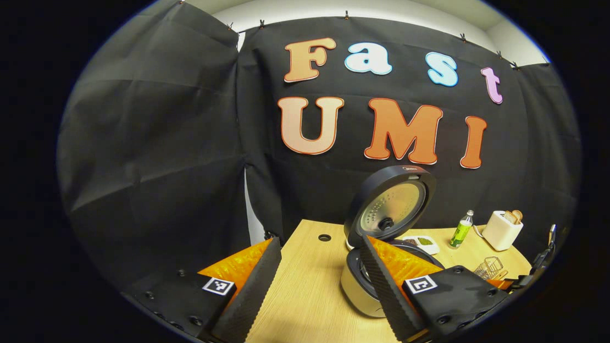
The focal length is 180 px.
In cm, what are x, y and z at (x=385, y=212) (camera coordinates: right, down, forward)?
(19.4, 11.5, 38.4)

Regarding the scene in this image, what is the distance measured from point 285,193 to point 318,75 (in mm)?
782

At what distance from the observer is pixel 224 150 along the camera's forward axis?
0.854m

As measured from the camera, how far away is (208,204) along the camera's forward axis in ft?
2.389

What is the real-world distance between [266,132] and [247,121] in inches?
5.54

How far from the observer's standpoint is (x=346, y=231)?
385 millimetres

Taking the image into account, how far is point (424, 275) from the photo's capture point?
0.229 feet

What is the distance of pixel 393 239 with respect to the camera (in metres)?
0.431

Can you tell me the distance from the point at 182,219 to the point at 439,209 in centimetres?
122.3

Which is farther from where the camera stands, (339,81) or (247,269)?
(339,81)

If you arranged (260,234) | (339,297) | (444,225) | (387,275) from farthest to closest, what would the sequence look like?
(260,234) > (444,225) > (339,297) > (387,275)

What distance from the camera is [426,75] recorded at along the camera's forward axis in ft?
1.917

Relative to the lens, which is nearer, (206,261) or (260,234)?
(206,261)

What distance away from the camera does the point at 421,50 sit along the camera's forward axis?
0.549m

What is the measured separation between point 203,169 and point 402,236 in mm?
987

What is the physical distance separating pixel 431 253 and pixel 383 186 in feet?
1.773

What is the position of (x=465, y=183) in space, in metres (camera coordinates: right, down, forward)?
(0.847, 0.088, 0.639)

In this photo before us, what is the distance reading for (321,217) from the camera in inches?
38.78

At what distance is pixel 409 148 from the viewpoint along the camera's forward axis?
27.54 inches

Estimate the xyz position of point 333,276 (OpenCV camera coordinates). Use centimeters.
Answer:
(8.7, 40.1, 48.7)

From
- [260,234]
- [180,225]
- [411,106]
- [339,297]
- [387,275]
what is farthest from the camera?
[260,234]

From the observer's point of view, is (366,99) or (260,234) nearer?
(366,99)

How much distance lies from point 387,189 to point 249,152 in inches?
33.91
